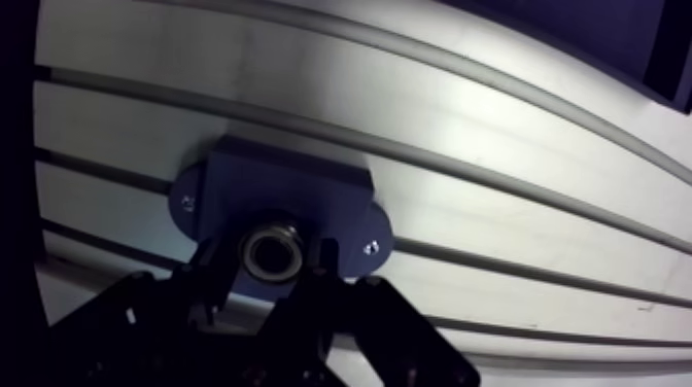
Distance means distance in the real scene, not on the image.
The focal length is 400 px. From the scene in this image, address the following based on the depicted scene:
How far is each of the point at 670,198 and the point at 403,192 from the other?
0.20m

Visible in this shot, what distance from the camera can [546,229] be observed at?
0.695ft

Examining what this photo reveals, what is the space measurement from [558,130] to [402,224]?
0.10 metres

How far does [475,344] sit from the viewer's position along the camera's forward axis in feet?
0.83

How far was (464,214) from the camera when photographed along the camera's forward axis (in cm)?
20.7

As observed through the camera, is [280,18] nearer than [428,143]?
Yes

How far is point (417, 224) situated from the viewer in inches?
8.23

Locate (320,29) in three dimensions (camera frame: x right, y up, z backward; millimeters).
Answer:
(-10, 81, -169)

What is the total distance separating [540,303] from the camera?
23.7 centimetres

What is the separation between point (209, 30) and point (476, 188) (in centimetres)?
15.5

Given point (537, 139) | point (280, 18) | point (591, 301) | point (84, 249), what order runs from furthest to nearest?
point (591, 301)
point (84, 249)
point (537, 139)
point (280, 18)

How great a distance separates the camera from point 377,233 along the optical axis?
199mm

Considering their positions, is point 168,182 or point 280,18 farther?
point 168,182

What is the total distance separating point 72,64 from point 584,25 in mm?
264

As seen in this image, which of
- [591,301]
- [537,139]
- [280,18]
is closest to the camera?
[280,18]

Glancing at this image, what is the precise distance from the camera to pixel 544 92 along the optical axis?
0.18 meters

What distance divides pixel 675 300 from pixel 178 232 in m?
0.40

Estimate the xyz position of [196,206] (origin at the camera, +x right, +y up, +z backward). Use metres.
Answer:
(-0.073, -0.001, -0.190)

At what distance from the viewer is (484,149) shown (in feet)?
0.62

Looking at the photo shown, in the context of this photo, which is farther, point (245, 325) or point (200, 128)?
point (245, 325)

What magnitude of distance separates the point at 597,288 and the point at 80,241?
1.176ft

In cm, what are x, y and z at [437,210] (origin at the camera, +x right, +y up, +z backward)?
(5.0, -0.3, -20.5)

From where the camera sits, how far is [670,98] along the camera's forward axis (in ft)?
0.49
